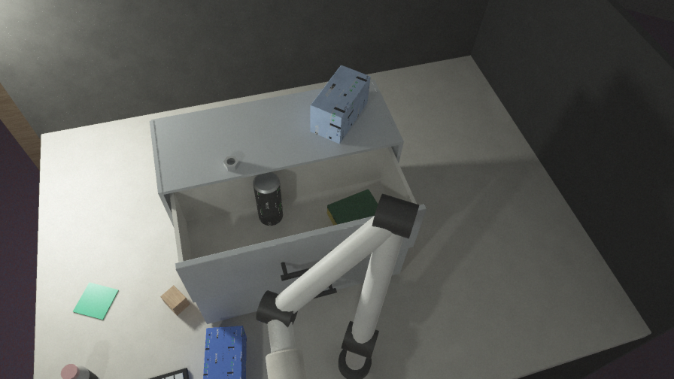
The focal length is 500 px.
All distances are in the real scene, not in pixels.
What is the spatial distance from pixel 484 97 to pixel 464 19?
24.6 cm

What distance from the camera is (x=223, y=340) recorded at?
104.5 centimetres

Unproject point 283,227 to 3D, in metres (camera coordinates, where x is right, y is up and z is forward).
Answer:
(-0.115, -0.082, 1.085)

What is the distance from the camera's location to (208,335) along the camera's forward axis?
1050 millimetres

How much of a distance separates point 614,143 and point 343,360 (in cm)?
78.6

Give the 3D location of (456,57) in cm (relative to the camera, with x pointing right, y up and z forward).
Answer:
(40.1, 44.2, 167.6)

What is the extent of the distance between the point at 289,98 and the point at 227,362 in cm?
56.6

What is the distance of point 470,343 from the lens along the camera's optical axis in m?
1.137

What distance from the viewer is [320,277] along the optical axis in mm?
807

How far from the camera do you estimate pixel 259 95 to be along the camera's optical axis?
1544 mm

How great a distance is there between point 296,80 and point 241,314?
2.457ft

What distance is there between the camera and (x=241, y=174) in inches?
37.85

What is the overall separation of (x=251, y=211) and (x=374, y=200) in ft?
0.889

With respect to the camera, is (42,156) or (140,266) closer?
(140,266)

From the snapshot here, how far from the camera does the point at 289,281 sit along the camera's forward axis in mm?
1070

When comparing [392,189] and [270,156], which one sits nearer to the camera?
[270,156]

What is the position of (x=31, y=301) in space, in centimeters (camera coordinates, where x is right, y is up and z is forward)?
(-119.3, -44.0, 195.9)

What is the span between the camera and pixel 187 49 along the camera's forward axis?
133.9cm

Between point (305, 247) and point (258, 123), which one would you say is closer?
point (305, 247)

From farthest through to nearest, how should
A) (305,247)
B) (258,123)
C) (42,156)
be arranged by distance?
(42,156), (258,123), (305,247)

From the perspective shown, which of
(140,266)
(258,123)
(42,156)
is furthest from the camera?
(42,156)

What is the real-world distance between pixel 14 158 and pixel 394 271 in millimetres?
2031

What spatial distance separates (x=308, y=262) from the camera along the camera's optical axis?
988 millimetres
